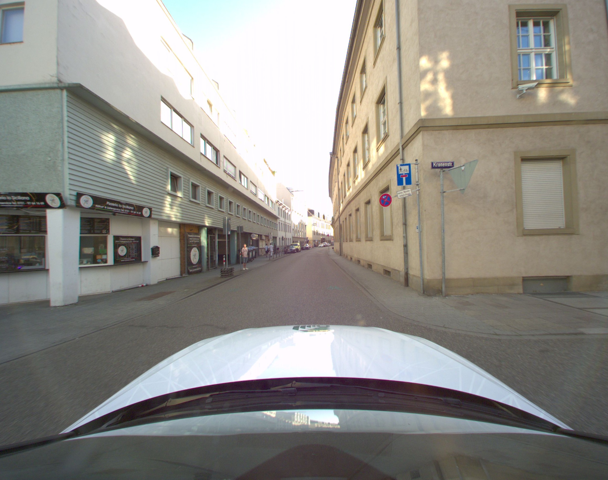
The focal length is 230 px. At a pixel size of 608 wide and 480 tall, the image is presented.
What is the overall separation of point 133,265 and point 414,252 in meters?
11.0

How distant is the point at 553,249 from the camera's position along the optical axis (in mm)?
6489

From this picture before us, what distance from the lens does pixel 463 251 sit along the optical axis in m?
6.51

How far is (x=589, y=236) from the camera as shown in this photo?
6.48m

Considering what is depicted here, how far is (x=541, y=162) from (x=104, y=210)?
13.8m

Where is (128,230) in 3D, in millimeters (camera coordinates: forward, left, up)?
(9382, 7416, 327)

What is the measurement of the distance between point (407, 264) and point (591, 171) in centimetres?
558

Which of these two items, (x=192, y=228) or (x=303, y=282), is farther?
(x=192, y=228)

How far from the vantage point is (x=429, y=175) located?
21.6ft

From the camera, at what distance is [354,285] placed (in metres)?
8.59

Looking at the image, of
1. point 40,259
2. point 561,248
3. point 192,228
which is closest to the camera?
point 561,248

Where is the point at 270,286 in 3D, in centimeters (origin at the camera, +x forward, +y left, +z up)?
(838, 138, -175)

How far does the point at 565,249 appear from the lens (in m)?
6.47

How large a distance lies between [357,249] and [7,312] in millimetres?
15555

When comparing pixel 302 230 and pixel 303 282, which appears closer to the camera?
pixel 303 282

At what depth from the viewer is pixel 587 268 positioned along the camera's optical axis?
645 centimetres

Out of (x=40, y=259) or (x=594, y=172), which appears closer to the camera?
(x=594, y=172)

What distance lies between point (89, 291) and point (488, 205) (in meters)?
13.4

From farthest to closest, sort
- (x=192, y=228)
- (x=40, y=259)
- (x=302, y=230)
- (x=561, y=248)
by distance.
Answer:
(x=302, y=230) > (x=192, y=228) > (x=40, y=259) > (x=561, y=248)

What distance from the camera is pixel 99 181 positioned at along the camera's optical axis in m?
7.53

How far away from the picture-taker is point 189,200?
42.3 ft

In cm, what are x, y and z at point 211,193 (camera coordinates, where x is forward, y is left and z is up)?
(1585, 674, 313)

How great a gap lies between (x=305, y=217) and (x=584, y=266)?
72.6 metres
